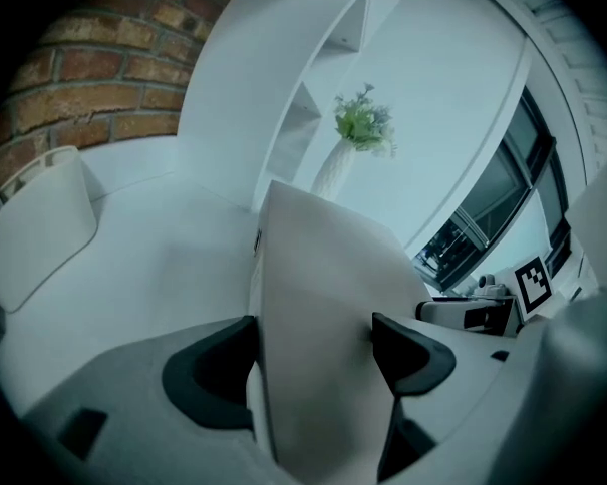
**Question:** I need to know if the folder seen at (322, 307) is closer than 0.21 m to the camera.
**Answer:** yes

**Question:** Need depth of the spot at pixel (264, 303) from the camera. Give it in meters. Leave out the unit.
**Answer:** 0.077

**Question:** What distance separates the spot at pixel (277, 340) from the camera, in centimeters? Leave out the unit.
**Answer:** 6.9

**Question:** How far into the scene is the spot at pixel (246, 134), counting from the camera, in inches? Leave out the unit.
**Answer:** 8.4

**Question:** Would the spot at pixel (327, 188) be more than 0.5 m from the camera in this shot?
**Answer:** no

